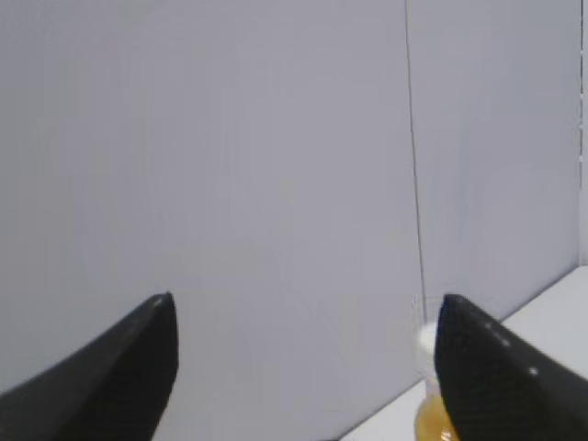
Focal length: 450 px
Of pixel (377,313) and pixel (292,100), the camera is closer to pixel (292,100).
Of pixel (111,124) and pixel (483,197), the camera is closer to pixel (111,124).
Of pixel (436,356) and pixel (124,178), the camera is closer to pixel (436,356).
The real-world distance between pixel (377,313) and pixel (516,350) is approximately 15.7 inches.
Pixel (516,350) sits 3.5 inches from the camera.
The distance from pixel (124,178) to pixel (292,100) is 6.0 inches.
